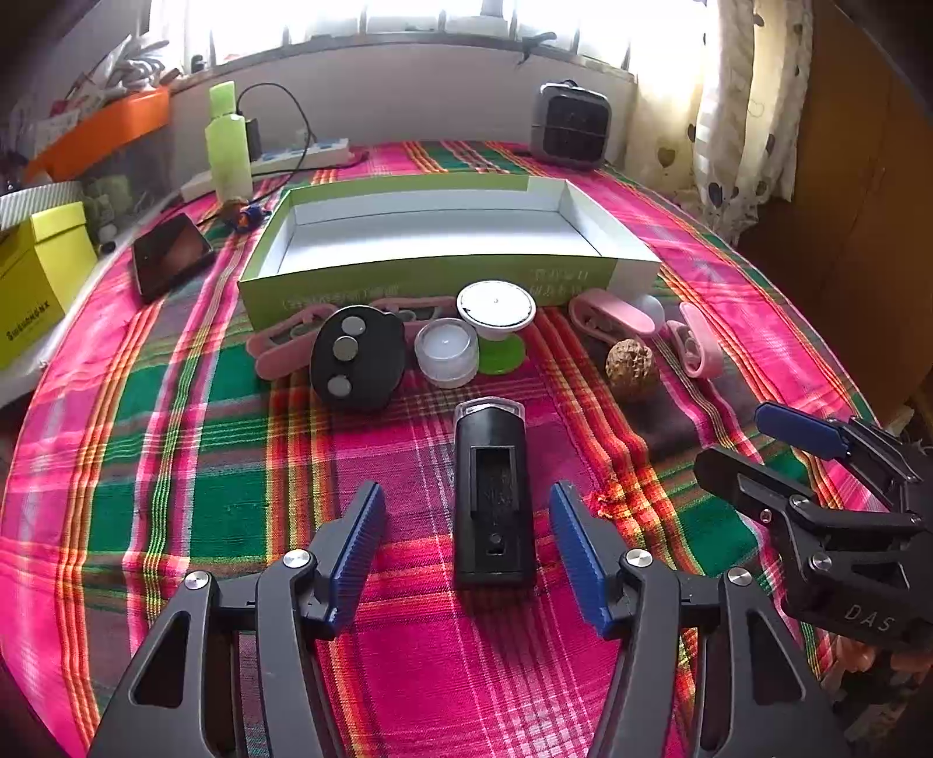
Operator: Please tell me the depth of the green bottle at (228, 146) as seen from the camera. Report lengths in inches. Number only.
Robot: 9.9
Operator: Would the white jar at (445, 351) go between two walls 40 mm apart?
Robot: yes
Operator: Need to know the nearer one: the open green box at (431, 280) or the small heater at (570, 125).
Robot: open green box
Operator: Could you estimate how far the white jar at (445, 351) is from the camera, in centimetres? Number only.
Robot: 14.8
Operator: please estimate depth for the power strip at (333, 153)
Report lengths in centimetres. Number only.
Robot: 37.5
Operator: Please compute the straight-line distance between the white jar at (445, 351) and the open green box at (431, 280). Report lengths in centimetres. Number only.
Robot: 4.5
